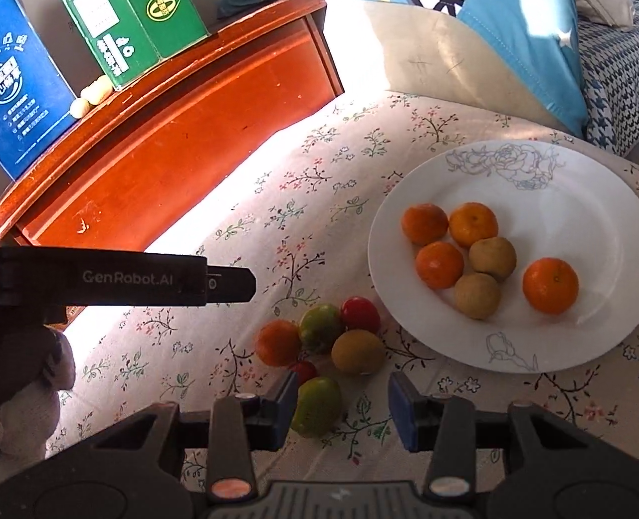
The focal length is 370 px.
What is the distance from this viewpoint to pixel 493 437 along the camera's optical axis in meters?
0.076

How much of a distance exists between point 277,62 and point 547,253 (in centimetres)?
38.1

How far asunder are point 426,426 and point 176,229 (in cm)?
38.8

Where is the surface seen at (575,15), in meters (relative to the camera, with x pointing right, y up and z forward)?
(0.214, 0.221, 0.211)

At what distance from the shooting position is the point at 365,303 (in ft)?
0.729

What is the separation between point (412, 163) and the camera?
1.064ft

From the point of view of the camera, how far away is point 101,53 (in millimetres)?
290

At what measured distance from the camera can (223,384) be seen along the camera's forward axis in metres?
0.246

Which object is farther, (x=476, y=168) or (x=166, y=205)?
(x=166, y=205)

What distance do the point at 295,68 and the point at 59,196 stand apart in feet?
1.070

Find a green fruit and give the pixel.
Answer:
(318,405)

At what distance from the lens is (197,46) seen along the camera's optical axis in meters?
0.342

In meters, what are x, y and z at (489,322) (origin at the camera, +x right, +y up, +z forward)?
(0.096, -0.034, 0.193)

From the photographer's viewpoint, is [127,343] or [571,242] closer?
[571,242]

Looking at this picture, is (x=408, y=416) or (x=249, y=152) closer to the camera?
(x=408, y=416)

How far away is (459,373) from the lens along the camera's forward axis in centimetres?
18.8

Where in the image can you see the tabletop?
[594, 431]

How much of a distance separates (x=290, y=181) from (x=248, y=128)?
0.117 meters

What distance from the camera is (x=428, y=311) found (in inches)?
8.27
